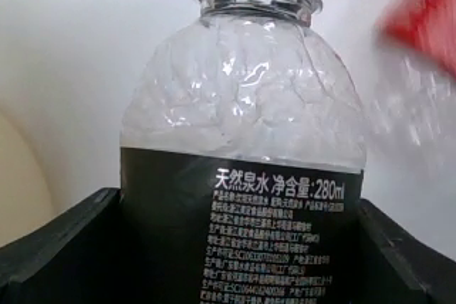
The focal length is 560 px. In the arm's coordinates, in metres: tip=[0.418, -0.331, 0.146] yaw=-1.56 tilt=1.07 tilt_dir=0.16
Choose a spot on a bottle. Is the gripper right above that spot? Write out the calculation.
Bottle: pixel (245, 147)
Spot straight below the gripper: (233, 206)
Gap right in the picture: about 0.017 m
Gap up in the picture: about 0.009 m
Picture right, in the arm's axes = (cos(yaw), sin(yaw)) = (cos(-1.56), sin(-1.56)) = (0.011, -1.000)
Picture up, in the arm's axes = (-sin(yaw), cos(yaw)) = (1.000, 0.011)
Move = gap right * picture right + gap up * picture up = 0.017 * (0.011, -1.000) + 0.009 * (1.000, 0.011) = (0.009, -0.017) m
New position = tip + move = (0.418, -0.331) + (0.009, -0.017) = (0.427, -0.348) m
Distance to move = sqrt(0.009^2 + (-0.017)^2) = 0.019 m
Lined up (within 0.02 m)? 0.019 < 0.02, so yes
